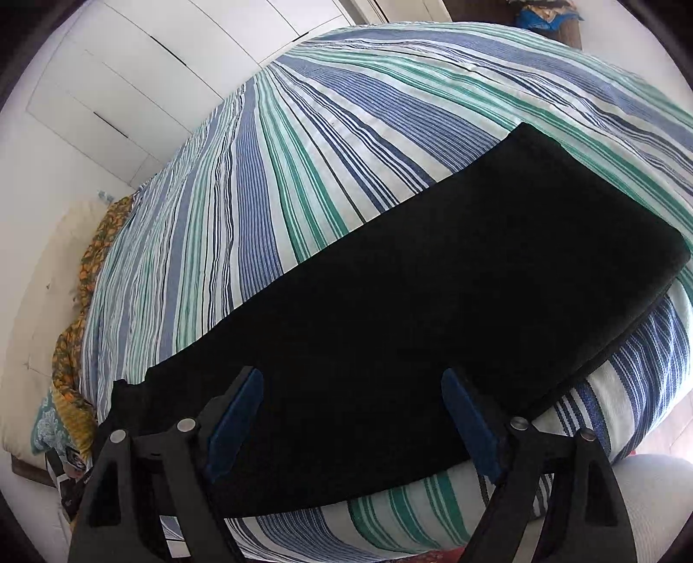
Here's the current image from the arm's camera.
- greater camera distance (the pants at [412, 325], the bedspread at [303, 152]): The bedspread
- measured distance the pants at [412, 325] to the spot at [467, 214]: 0.07 m
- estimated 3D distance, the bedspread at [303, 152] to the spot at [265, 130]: 0.19 m
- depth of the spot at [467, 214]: 0.14 m
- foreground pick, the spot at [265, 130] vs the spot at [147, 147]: The spot at [265, 130]
